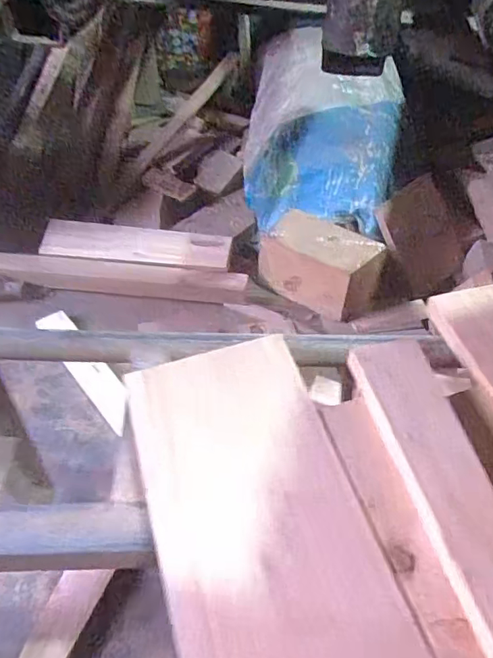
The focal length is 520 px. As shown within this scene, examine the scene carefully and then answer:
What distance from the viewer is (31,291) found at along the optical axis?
1084 mm

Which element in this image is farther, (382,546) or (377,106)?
(377,106)

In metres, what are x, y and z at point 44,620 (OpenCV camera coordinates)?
(-0.268, 0.387, 0.692)

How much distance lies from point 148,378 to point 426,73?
102.6cm

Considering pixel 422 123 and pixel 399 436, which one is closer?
pixel 399 436

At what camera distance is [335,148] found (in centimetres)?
109.0

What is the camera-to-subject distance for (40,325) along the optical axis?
102.3cm

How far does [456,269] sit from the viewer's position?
1.147 metres

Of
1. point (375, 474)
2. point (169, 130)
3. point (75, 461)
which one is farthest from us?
point (169, 130)

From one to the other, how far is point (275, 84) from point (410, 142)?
33.4 cm

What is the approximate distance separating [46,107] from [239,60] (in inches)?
20.88

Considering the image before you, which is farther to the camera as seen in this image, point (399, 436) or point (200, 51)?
point (200, 51)

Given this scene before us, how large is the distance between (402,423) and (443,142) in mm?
1009

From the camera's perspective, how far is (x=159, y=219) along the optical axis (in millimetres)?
1167

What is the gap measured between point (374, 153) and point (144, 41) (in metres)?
0.748

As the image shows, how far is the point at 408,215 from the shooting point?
1.141 metres

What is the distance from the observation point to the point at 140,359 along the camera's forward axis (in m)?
0.506

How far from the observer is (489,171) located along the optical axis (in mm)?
1206

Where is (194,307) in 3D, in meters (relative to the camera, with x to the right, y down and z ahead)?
(-0.107, -0.044, 1.084)

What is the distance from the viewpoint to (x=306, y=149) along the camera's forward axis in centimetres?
109.5

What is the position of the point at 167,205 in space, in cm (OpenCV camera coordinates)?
(-17.7, -27.9, 117.4)

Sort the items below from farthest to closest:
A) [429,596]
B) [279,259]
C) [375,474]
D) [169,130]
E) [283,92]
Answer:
1. [169,130]
2. [283,92]
3. [279,259]
4. [375,474]
5. [429,596]

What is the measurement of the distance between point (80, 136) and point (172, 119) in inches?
11.48
